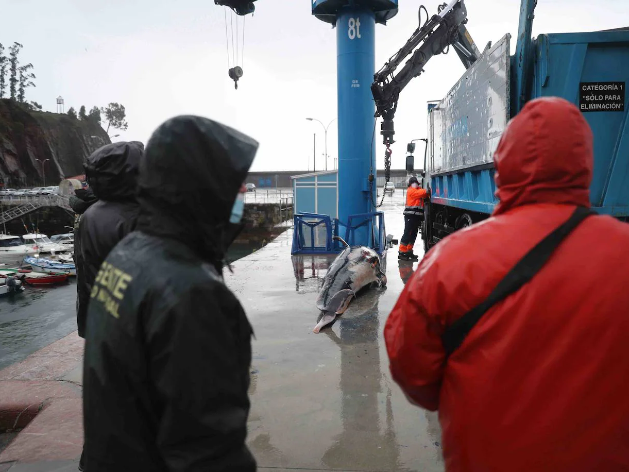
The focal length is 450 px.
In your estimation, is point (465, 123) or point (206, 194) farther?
point (465, 123)

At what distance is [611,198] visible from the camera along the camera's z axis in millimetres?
4362

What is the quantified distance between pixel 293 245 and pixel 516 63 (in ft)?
23.5

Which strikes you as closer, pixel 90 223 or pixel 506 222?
pixel 506 222

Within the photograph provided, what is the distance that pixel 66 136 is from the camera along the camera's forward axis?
3106 inches

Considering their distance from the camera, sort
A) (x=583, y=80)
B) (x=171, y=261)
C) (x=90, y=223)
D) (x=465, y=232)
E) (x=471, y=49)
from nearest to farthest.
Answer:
(x=171, y=261), (x=465, y=232), (x=90, y=223), (x=583, y=80), (x=471, y=49)

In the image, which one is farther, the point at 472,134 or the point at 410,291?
the point at 472,134

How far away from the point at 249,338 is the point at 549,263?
89cm

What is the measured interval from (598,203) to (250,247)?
36.4 m

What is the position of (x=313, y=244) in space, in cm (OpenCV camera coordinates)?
(-1, 21, 1120)

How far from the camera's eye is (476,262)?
1.32m

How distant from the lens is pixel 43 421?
347 cm

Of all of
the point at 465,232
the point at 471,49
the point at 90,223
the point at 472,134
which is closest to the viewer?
the point at 465,232

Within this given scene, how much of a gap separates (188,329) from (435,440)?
8.27 ft

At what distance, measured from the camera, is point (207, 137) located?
4.18ft

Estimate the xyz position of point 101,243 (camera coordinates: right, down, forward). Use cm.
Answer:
(-121, 4, 257)

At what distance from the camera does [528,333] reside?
4.12 feet

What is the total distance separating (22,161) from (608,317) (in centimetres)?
7764

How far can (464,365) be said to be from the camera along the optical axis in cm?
140

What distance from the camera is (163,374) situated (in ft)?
3.77

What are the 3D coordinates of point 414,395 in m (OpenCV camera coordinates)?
(0.37, 0.59, 1.63)

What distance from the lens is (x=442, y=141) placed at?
9.23 meters

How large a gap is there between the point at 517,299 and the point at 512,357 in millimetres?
174
